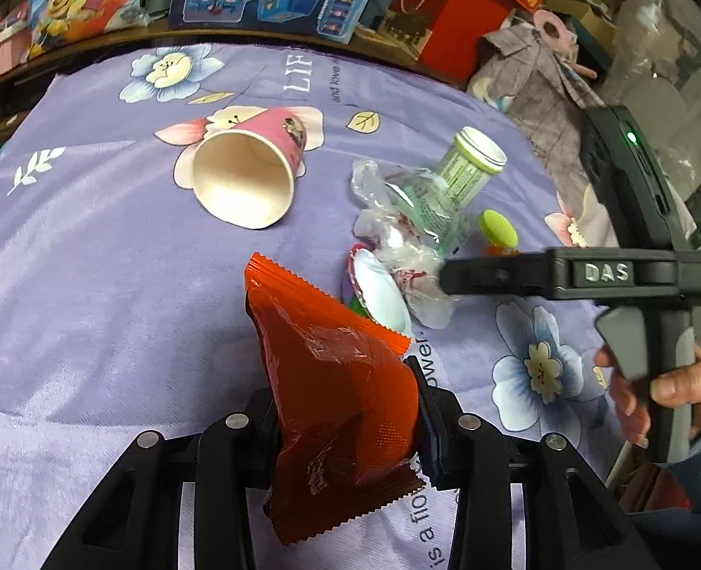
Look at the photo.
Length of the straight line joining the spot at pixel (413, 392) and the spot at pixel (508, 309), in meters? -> ~0.223 meters
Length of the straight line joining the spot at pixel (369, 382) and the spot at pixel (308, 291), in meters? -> ~0.046 meters
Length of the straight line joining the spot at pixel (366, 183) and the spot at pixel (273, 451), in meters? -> ~0.209 meters
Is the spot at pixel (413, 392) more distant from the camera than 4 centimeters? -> Yes
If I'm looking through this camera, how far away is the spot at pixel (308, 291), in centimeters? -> ~11.6 centimeters
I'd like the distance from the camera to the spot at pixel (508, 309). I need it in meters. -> ~0.267 meters
